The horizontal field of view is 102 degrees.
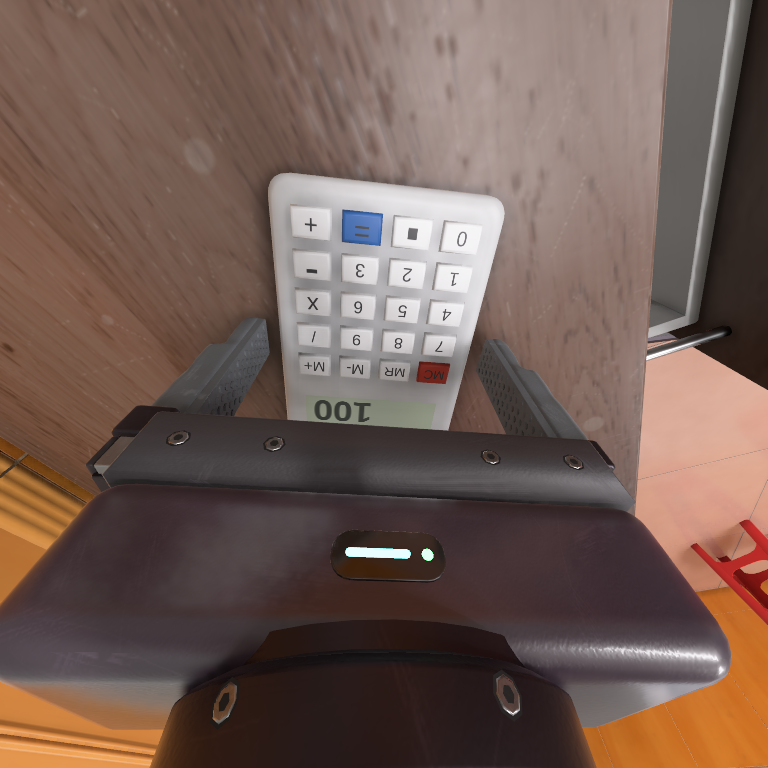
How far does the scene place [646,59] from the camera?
0.375ft

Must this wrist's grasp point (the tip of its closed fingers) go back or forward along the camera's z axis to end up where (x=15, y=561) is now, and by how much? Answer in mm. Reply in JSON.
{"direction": "forward", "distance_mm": 45}

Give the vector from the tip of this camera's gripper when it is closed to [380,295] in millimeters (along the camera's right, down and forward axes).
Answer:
(2, -22, -14)

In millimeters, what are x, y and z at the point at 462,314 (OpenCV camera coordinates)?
(39, -35, 155)

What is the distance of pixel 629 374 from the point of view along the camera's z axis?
0.640 ft

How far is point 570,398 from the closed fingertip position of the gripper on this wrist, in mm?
137

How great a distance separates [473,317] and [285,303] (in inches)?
3.65

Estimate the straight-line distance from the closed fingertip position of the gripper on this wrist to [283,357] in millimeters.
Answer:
51

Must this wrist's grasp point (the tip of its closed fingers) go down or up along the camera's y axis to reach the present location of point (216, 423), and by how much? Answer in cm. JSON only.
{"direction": "down", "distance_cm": 2.9}

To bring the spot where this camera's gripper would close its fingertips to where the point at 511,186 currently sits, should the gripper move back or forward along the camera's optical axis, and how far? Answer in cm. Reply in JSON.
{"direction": "back", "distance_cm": 2.6}

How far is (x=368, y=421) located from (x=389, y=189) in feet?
0.394

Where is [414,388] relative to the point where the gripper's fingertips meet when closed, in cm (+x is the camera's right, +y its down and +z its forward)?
(2.1, 2.3, 1.5)

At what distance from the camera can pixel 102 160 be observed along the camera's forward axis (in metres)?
0.129

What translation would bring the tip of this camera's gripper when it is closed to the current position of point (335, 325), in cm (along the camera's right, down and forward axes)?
(-2.1, -0.9, -0.6)

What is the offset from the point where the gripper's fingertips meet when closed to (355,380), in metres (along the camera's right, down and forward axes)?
(-0.012, 0.018, 0.011)

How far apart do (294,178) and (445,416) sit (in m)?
0.141

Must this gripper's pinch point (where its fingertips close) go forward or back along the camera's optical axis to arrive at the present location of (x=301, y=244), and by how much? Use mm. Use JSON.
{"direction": "back", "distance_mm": 26}

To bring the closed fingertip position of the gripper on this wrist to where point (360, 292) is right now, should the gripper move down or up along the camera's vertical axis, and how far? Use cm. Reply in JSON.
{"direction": "up", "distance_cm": 2.4}

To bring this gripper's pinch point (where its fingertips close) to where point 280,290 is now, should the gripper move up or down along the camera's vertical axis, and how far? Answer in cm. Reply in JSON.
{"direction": "up", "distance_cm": 2.4}

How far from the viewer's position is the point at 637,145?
0.129 metres
